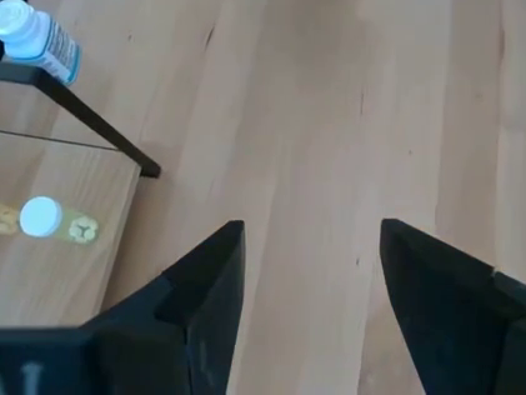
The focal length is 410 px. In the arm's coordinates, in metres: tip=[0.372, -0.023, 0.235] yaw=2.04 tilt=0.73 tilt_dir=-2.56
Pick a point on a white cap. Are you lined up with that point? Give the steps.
White cap: at (43, 213)
Where the gripper would land if it went straight down: (314, 293)
Error right in the image ≈ -0.179 m
Error up in the image ≈ 0.046 m
Image right, in the arm's axes = (cos(yaw), sin(yaw)) = (cos(2.04), sin(2.04)) = (-0.452, 0.892)
Image up, in the arm's axes = (-sin(yaw), cos(yaw)) = (-0.892, -0.452)
Move = error right × image right + error up × image up = -0.179 × (-0.452, 0.892) + 0.046 × (-0.892, -0.452) = (0.040, -0.180) m
New position = tip + move = (0.372, -0.023) + (0.040, -0.180) = (0.412, -0.203) m
Length of the move = √(0.040² + (-0.180)²) = 0.184 m
Lined up (within 0.02 m)? 0.184 ≥ 0.02, so no
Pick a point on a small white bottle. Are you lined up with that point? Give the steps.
Small white bottle: at (40, 45)
Where the gripper would land if it went straight down: (314, 293)
Error right in the image ≈ -0.246 m
Error up in the image ≈ 0.216 m
Image right, in the arm's axes = (cos(yaw), sin(yaw)) = (cos(2.04), sin(2.04)) = (-0.452, 0.892)
Image up, in the arm's axes = (-sin(yaw), cos(yaw)) = (-0.892, -0.452)
Move = error right × image right + error up × image up = -0.246 × (-0.452, 0.892) + 0.216 × (-0.892, -0.452) = (-0.081, -0.317) m
New position = tip + move = (0.372, -0.023) + (-0.081, -0.317) = (0.291, -0.340) m
Length of the move = √((-0.081)² + (-0.317)²) = 0.327 m
Lined up (within 0.02 m)? 0.327 ≥ 0.02, so no
